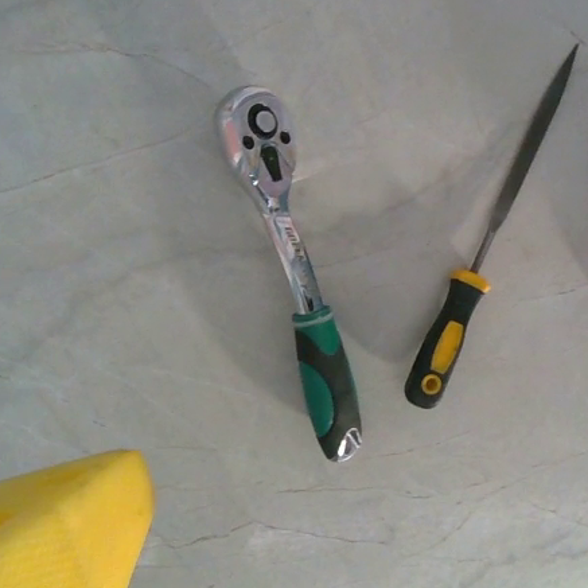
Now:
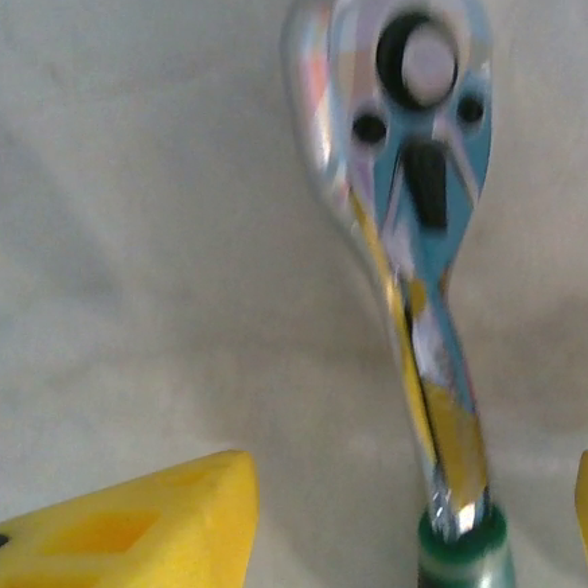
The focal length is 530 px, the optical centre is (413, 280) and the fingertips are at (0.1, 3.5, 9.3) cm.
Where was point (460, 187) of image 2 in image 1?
[285, 164]
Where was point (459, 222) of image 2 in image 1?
[288, 178]
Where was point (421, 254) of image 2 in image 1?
[275, 191]
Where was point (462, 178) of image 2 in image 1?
[285, 161]
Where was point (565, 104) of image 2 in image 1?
[326, 136]
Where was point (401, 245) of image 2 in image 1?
[266, 188]
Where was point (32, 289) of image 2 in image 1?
[101, 238]
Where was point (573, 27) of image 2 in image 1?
[323, 109]
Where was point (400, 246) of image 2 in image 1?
[266, 189]
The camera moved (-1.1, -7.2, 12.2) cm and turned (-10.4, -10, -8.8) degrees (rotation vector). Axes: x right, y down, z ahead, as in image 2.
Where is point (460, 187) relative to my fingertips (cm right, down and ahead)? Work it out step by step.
Match in image 1: (285, 164)
Lens distortion: small
With the camera's turn undone = (285, 164) rotated by (10.4, 10, 8.8) degrees = (402, 50)
Shift in y = 50 - 187 = -137 px
Pixels from centre = 50 - 280 = -230 px
Depth = (focal length * move down - pixels from centre * move ahead) / shift = (530 * (-7.2) - (-230) * 12.2) / (-137) = (-3816 - (-2806)) / (-137) = -1010 / (-137) = 7.4 cm
Right of the camera = (x - centre x) * depth / focal length = (460 - 413) * 7.4 / 530 = 0.7 cm
Down from the camera = (y - centre y) * depth / focal length = (187 - 280) * 7.4 / 530 = -1.3 cm
Offset = (right, down, depth) - fingertips = (0.7, -1.3, 7.4) - (0.1, 3.5, 9.3) = (0.6, -4.8, -1.9) cm
Is that point where the fingertips would close? no
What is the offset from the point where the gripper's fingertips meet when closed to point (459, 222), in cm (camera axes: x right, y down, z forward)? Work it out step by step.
Match in image 1: (288, 178)
Lens distortion: small
With the camera's turn undone = (288, 178) rotated by (10.4, 10, 8.8) degrees = (403, 66)
Shift in y = 66 - 222 = -156 px
Pixels from centre = 66 - 280 = -214 px
Depth = (focal length * move down - pixels from centre * move ahead) / shift = (530 * (-7.2) - (-214) * 12.2) / (-156) = (-3816 - (-2610.8)) / (-156) = -1205.2 / (-156) = 7.7 cm
Right of the camera = (x - centre x) * depth / focal length = (459 - 413) * 7.7 / 530 = 0.7 cm
Down from the camera = (y - centre y) * depth / focal length = (222 - 280) * 7.7 / 530 = -0.8 cm
Offset = (right, down, depth) - fingertips = (0.7, -0.8, 7.7) - (0.1, 3.5, 9.3) = (0.6, -4.3, -1.6) cm
Is that point where the fingertips would close? no
